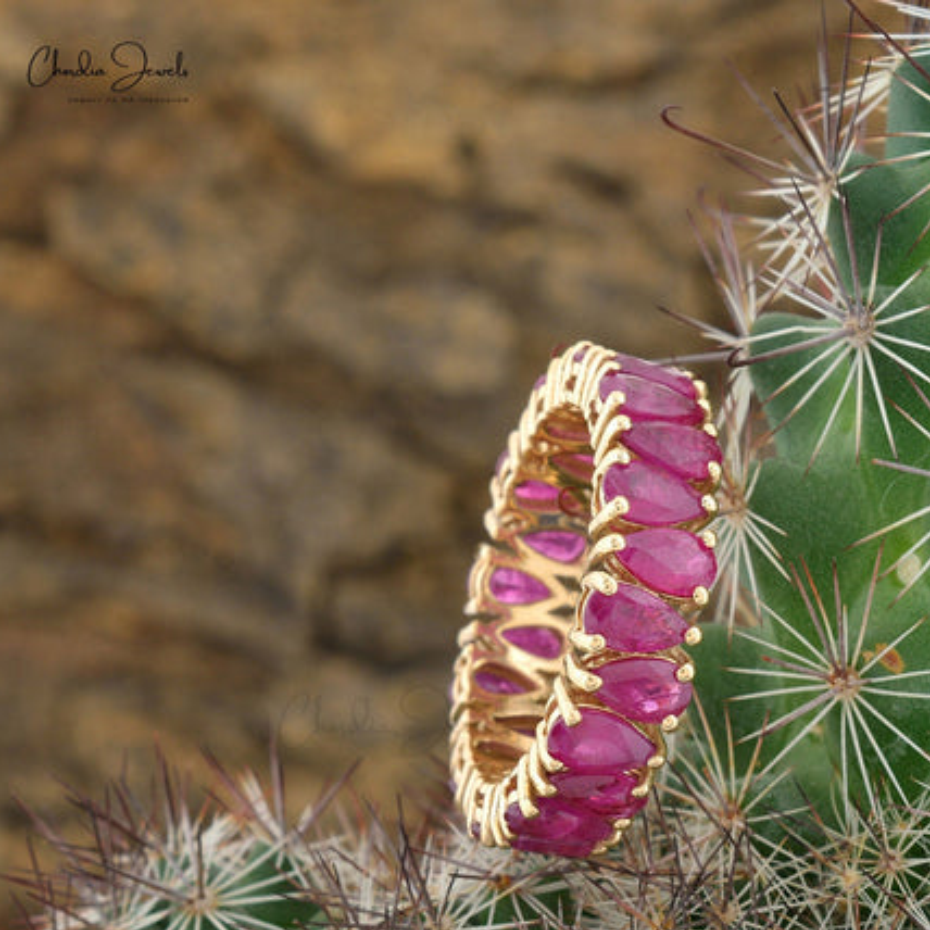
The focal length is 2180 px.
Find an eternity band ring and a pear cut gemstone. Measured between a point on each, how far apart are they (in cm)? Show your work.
Eternity band ring: at (583, 605), depth ≈ 9.3 cm
Pear cut gemstone: at (652, 400), depth ≈ 9.5 cm
Difference in the image plane ≈ 0.9 cm
Depth difference = 9.5 − 9.3 = 0.2 cm
Total distance = √(difference in the image plane² + depth difference²) = √(0.9² + 0.2²) = 0.9 cm
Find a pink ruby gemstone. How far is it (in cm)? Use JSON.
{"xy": [633, 620], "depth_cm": 9.2}
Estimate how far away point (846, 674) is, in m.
0.094
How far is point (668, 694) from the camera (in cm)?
9.3
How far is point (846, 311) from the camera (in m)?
0.095
